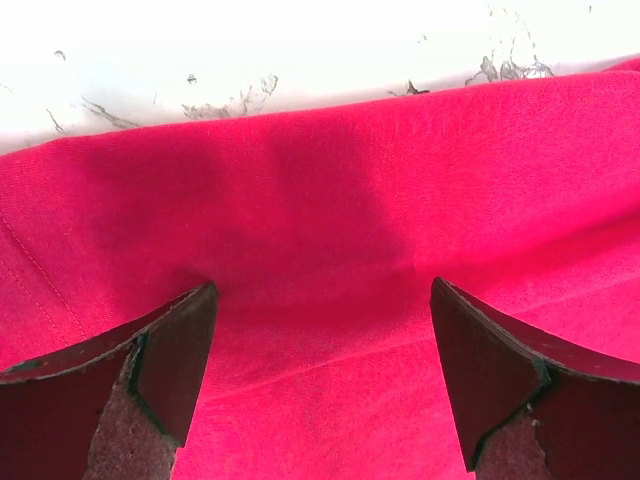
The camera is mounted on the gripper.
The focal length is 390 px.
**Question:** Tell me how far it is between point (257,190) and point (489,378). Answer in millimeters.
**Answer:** 88 millimetres

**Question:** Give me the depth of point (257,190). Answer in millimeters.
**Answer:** 131 millimetres

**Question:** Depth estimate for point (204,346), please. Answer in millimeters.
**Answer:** 134 millimetres

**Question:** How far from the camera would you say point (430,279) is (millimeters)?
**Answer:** 156 millimetres

